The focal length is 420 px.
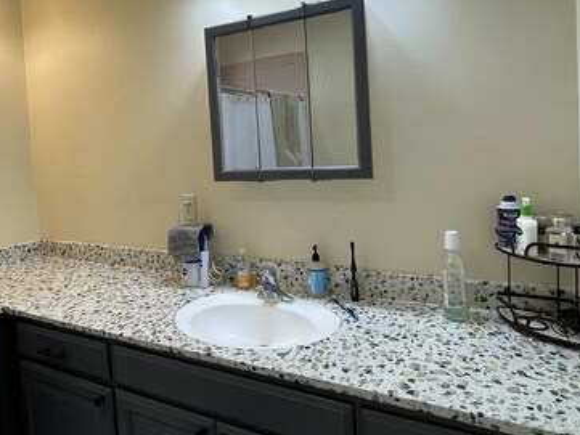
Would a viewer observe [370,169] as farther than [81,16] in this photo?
No

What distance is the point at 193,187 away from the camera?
1782mm

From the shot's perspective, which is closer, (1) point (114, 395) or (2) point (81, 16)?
(1) point (114, 395)

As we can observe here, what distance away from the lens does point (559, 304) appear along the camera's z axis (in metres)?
1.33

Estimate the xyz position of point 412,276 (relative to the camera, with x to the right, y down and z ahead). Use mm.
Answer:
(395, 185, 1492)

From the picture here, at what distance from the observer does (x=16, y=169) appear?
2072 mm

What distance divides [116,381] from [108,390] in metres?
0.05

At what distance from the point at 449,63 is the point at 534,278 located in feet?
2.29

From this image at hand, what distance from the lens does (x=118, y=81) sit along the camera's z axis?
1834mm

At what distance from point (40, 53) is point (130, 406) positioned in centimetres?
180

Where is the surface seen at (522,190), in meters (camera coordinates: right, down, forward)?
(0.68, -0.09, 1.33)

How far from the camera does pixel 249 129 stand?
5.27 feet

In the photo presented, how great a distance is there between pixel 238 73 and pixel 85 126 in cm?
92

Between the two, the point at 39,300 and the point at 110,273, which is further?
the point at 110,273

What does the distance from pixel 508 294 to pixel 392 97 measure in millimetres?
700

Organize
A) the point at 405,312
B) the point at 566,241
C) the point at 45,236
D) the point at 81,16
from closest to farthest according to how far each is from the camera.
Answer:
the point at 566,241, the point at 405,312, the point at 81,16, the point at 45,236

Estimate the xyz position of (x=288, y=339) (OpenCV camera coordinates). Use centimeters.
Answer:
(-2, 41, 151)

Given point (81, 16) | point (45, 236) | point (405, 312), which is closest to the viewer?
point (405, 312)

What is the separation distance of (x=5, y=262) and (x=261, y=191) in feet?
4.73

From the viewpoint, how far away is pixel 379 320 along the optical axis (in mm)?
1386

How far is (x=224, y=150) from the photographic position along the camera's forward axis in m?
1.66

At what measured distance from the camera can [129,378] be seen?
1351 millimetres

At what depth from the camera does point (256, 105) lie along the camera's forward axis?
5.18 ft
